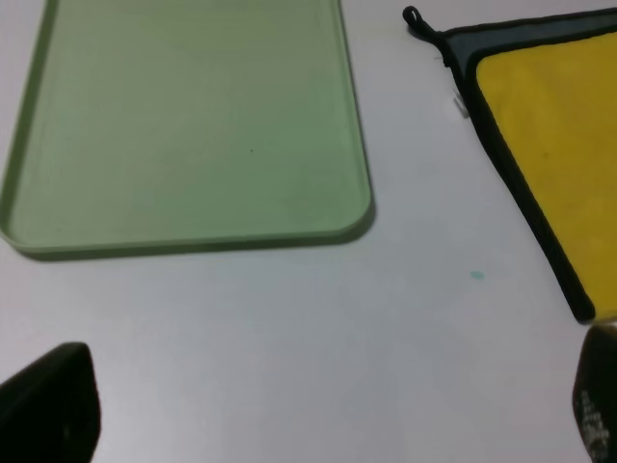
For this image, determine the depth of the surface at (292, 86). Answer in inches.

Approximately 20 in.

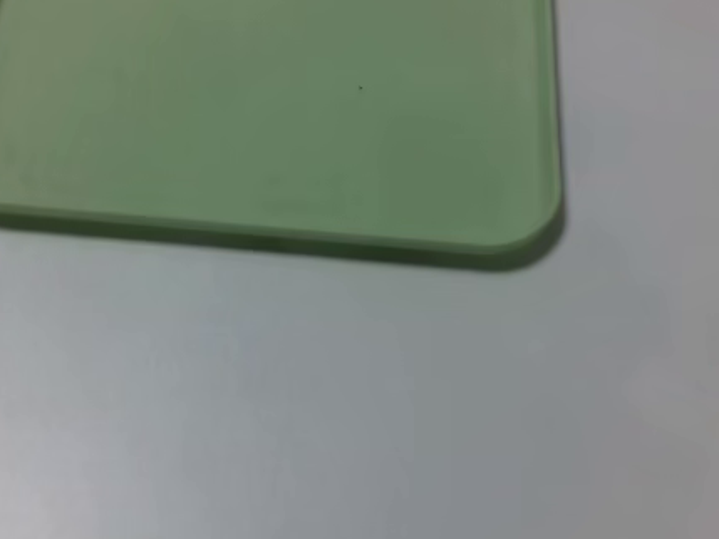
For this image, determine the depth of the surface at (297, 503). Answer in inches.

Approximately 15 in.

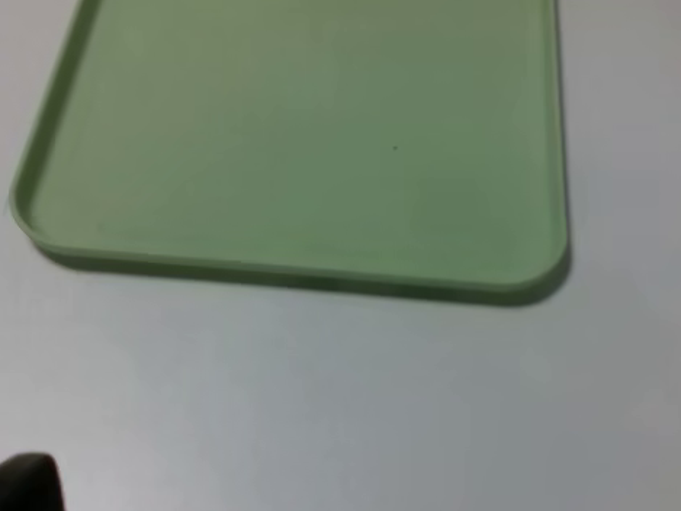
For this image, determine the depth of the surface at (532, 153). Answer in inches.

Approximately 18 in.

